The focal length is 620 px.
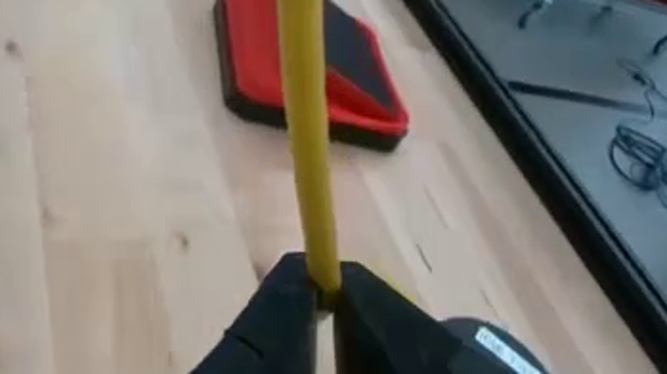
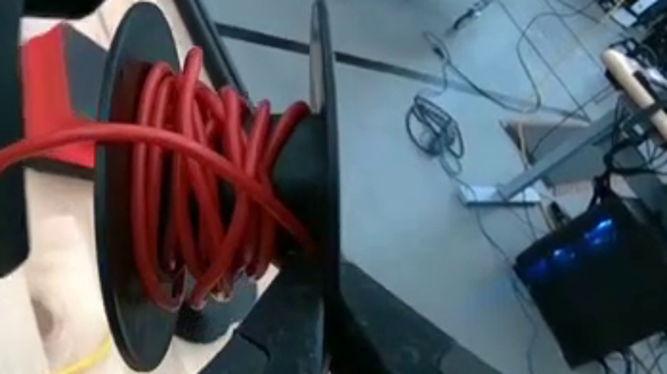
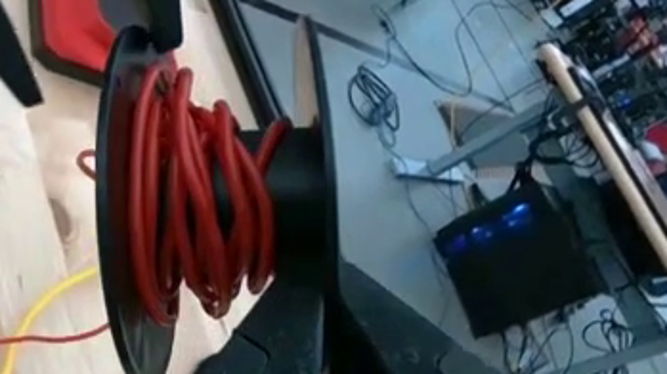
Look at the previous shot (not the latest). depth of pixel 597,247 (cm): 239.7
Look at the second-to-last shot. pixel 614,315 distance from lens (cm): 235.5
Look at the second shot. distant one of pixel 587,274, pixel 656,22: pixel 656,22
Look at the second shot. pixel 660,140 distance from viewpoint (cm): 215.7
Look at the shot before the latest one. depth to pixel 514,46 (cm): 437.6
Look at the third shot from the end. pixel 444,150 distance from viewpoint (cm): 41.3
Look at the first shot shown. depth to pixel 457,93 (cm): 47.4
